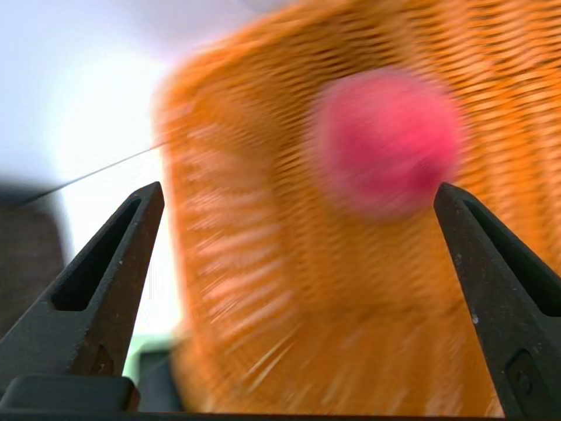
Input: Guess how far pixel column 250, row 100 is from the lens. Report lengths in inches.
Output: Looks like 9.4 in.
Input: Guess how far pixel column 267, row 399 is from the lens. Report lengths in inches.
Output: Looks like 7.8 in.
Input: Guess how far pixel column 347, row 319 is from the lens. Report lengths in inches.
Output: Looks like 9.3 in.
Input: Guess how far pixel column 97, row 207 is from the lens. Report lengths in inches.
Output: Looks like 15.8 in.
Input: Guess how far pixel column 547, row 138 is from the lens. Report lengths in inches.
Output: Looks like 8.0 in.
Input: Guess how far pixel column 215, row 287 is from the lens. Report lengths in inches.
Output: Looks like 8.7 in.
